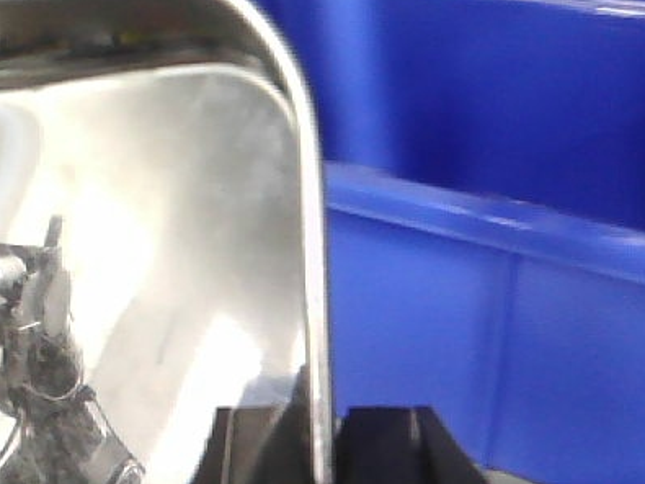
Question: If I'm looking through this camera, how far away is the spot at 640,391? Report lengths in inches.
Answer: 14.4

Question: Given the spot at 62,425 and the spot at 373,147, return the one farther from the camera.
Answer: spot at 373,147

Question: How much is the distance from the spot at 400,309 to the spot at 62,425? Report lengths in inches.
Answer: 9.8

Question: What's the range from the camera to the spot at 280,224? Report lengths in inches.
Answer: 5.9

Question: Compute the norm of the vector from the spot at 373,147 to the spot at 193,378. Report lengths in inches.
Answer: 23.3

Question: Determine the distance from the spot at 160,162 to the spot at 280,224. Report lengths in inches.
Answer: 1.1

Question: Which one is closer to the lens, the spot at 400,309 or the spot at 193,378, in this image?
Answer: spot at 193,378

